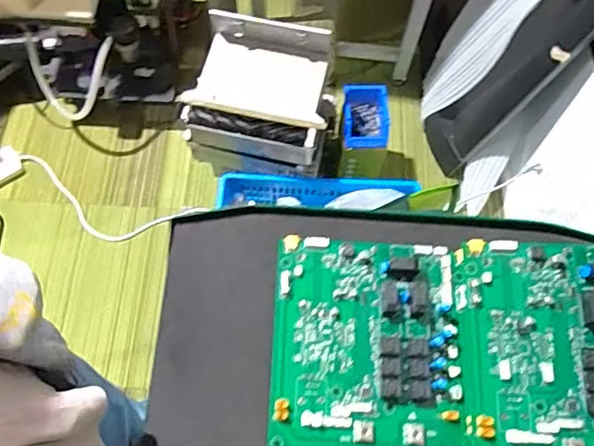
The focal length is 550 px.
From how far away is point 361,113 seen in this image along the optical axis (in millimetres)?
1389

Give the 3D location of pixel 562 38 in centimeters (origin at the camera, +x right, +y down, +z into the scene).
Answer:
(54.8, -38.0, 115.5)

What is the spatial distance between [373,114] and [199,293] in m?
0.96

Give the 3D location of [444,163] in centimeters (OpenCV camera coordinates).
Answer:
(41.4, -16.6, 155.1)

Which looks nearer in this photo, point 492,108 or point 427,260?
point 427,260

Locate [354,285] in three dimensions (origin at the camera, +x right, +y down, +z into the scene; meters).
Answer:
(0.056, 0.061, 0.537)

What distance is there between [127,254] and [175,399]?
1.02 m

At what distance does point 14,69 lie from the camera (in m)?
1.59

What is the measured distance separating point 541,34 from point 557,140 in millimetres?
250

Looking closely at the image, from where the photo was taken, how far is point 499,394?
0.48 metres

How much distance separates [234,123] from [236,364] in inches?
30.19

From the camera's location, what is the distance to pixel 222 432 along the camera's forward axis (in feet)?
1.57

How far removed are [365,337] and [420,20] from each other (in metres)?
1.15

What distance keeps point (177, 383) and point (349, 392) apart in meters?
0.16

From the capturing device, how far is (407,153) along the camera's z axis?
5.247 ft

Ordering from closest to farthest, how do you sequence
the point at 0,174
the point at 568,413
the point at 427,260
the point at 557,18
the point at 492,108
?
the point at 568,413 → the point at 427,260 → the point at 557,18 → the point at 492,108 → the point at 0,174

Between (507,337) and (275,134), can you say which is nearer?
(507,337)

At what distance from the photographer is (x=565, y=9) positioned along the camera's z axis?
1.12 metres

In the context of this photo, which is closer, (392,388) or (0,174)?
(392,388)

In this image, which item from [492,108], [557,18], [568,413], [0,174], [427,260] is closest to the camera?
[568,413]

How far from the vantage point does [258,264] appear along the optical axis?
0.55 meters

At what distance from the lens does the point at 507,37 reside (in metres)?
1.26

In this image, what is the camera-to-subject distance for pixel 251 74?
121.5 centimetres
